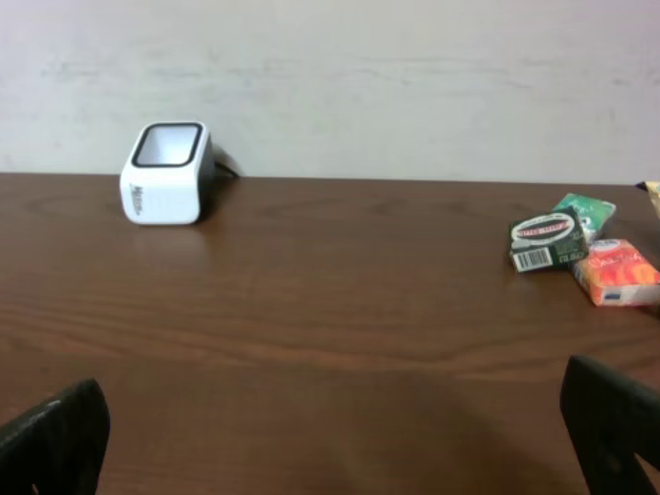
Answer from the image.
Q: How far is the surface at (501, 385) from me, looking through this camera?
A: approximately 30.9 centimetres
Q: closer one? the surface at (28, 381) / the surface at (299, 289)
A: the surface at (28, 381)
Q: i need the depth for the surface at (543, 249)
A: approximately 40.2 centimetres
